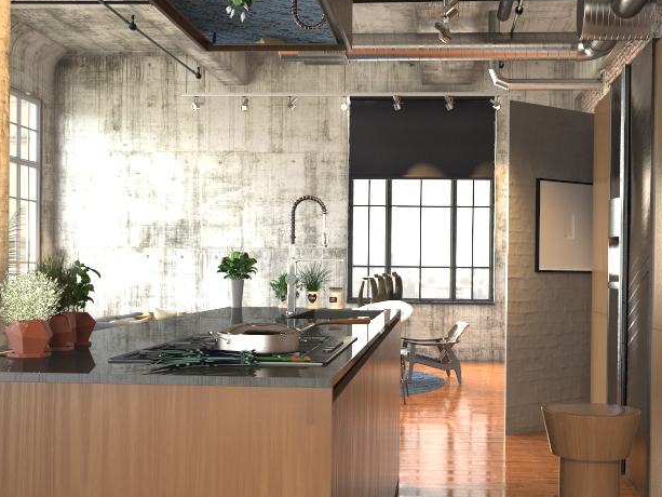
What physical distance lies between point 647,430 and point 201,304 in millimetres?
11513

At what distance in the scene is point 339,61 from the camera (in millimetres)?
12355

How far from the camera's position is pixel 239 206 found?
54.6ft

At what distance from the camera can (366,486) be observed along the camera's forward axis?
12.4 feet

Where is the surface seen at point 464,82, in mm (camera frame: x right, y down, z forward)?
(2245, -2773, 16030)

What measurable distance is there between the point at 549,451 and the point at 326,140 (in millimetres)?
9336

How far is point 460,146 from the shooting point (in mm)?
16198

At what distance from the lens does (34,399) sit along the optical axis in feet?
8.62

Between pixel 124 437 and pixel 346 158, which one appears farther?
pixel 346 158

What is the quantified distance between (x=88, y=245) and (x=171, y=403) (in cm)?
1485

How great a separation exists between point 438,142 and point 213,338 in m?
12.9

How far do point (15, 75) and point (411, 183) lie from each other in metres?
6.66

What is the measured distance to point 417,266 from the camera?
16352 millimetres

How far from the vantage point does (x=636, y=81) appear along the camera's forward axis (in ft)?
21.4

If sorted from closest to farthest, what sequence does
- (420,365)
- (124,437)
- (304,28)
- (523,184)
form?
(124,437) < (304,28) < (523,184) < (420,365)

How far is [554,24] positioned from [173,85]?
6573 mm

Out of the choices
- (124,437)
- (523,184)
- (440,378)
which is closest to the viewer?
(124,437)

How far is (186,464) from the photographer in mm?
2575

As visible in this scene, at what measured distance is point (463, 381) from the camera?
13.0 metres

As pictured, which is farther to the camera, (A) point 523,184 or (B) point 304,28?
(A) point 523,184

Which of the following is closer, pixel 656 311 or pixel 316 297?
pixel 656 311

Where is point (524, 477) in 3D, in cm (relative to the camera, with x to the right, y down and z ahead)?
(145, 171, 706)

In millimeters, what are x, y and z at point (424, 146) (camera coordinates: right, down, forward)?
(1599, -1732, 16268)
